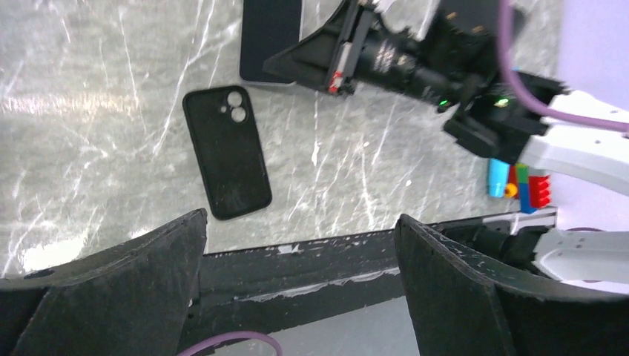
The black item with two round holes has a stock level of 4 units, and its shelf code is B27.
What is the maximum extent of the case at column 226, row 163?
Answer: about 6.0 inches
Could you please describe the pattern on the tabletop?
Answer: Marble-like veining
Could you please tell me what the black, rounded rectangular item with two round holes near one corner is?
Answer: It looks like a phone case with camera cutouts.
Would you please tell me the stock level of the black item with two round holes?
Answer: Its stock level is 4 units.
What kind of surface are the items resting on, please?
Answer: They are resting on a glossy grey surface with a marble look.
